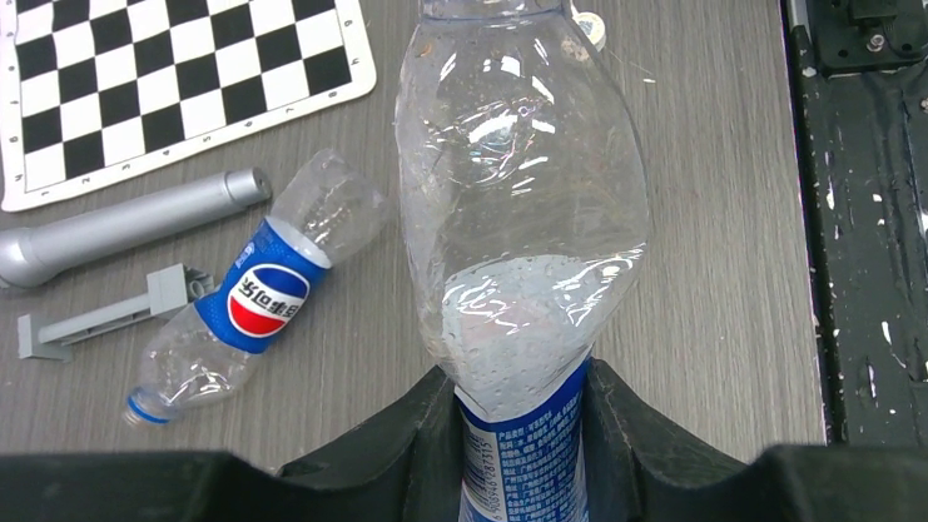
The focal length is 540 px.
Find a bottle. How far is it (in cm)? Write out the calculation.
Location: (329, 213)
Edge pixels: (142, 423), (361, 176)
Size in the image = sqrt((361 - 142)**2 + (423 - 176)**2) = 330 px
Physical size ~ 21.9 cm
Depth = focal length * physical size / size in the image = 540 * 21.9 / 330 = 35.8 cm
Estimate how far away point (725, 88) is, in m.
0.38
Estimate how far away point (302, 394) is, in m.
0.38
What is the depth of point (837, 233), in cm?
35.1
